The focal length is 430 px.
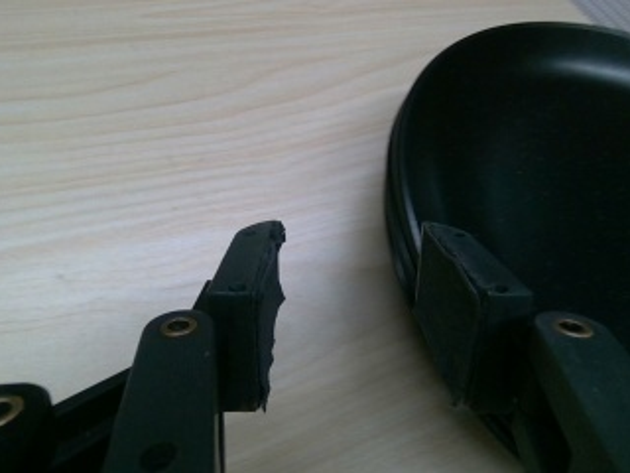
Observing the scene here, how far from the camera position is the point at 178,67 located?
8.60 inches

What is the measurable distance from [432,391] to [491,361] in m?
0.09

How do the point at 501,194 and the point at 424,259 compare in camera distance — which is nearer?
the point at 424,259

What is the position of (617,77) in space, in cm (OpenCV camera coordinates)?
(14.7, -7.7, 20.5)

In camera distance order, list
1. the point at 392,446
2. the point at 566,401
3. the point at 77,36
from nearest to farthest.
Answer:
the point at 566,401 → the point at 392,446 → the point at 77,36

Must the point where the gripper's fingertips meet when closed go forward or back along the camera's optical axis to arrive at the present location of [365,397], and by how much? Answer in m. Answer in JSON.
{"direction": "forward", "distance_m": 0.034}

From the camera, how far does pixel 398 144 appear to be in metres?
0.16

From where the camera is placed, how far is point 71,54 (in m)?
0.21

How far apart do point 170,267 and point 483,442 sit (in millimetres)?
128

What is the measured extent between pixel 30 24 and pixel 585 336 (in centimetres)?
27.3

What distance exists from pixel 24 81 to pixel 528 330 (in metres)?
0.23

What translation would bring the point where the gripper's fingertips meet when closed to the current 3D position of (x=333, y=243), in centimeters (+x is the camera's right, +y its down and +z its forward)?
(-0.2, -0.5, 6.5)

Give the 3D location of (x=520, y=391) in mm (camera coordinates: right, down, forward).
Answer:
(35, 27, 73)

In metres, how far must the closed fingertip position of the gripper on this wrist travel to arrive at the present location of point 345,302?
0.06

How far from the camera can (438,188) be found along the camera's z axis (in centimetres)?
17.0

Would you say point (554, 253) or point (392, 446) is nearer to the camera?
point (392, 446)

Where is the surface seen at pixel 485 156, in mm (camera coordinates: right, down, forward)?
(74, -35, 186)

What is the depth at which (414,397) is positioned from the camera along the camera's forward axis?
15.0 cm

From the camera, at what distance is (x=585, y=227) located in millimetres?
179

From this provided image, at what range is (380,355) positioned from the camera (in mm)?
156

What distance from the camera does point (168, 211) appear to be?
6.85 inches

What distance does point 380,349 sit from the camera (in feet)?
0.52

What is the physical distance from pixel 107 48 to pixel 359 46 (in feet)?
0.45

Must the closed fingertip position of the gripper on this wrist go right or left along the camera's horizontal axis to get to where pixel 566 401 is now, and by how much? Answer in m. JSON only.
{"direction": "right", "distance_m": 0.024}

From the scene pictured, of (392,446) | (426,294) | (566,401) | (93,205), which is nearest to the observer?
(566,401)

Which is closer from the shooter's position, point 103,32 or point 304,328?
point 304,328

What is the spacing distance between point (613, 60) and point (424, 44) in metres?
0.10
